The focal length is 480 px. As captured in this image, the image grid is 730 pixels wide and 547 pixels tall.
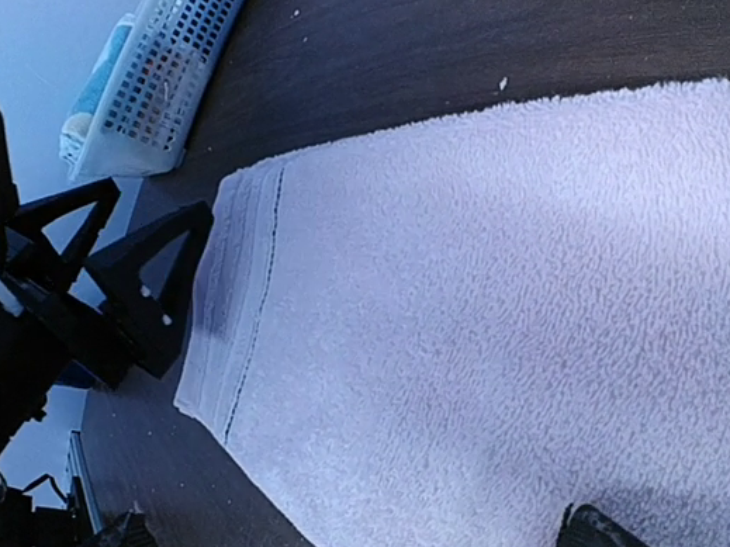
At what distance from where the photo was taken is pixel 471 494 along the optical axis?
0.13m

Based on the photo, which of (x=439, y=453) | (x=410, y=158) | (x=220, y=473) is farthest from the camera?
(x=220, y=473)

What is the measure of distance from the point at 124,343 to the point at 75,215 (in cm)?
53.0

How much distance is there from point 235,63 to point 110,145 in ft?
0.47

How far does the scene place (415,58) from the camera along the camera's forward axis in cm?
20.6

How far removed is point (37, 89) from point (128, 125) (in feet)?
1.07

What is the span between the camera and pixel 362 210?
0.20 meters

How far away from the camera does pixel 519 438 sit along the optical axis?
0.12 meters

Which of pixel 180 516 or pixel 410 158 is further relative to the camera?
pixel 180 516

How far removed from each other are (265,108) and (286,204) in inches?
4.62

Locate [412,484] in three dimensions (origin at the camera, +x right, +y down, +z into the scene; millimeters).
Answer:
(16, 67, 142)

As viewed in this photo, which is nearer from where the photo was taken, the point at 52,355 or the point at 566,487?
the point at 566,487

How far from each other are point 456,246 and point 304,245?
0.09 meters

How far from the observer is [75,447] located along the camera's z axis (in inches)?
23.39

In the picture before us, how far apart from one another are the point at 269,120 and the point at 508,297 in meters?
0.24

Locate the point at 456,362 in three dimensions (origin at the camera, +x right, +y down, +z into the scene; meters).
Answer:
(0.028, 0.027, 0.145)

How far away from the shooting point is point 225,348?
259mm

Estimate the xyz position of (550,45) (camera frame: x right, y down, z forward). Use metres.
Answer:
(0.066, -0.081, 0.148)

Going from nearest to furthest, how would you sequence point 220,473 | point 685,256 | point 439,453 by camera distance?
1. point 685,256
2. point 439,453
3. point 220,473

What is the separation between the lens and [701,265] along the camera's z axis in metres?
0.10

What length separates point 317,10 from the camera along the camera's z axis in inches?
12.31

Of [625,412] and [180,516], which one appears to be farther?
[180,516]

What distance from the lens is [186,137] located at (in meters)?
0.47
